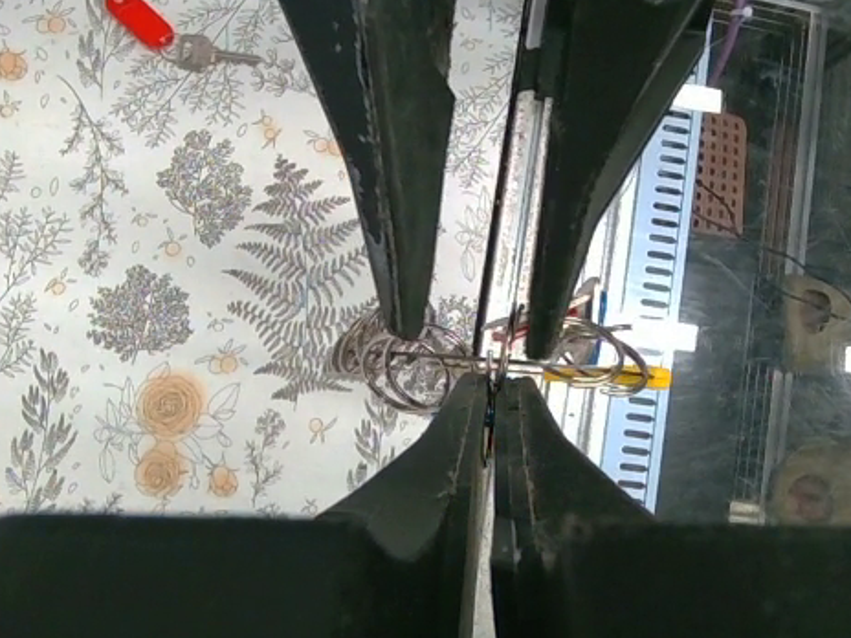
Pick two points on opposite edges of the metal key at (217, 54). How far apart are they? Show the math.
True size ≈ 4.5 cm
Edges: (175, 54), (246, 54)
Apparent size = 246 - 175 = 71 px
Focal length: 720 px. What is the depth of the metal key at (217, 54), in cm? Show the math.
Depth = focal length × true size / apparent size = 720 × 4.5 / 71 = 45.6 cm
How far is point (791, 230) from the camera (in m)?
0.50
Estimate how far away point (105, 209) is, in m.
0.45
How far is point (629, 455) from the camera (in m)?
0.47
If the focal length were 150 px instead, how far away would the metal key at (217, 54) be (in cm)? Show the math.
Depth = focal length × true size / apparent size = 150 × 4.5 / 71 = 9.5 cm
